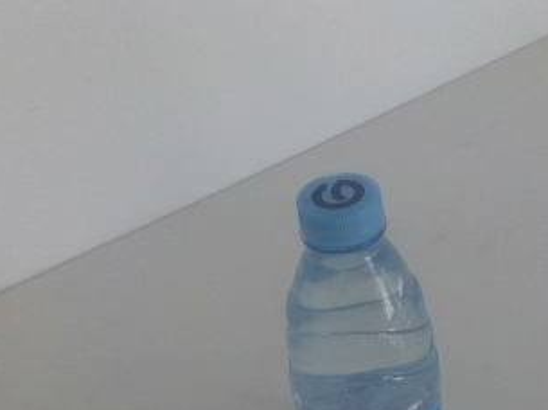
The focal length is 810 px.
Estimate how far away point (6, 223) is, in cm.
53.8
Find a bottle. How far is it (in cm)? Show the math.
Pixel: (362, 344)
Opposite edges: (287, 354), (434, 341)
Apparent span = sqrt((434 - 287)^2 + (354 - 341)^2) = 148 px
Physical span: about 6.2 cm
Depth = focal length * physical span / apparent span = 810 * 6.2 / 148 = 33.9 cm
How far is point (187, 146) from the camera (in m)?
0.59
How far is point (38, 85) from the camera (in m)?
0.51
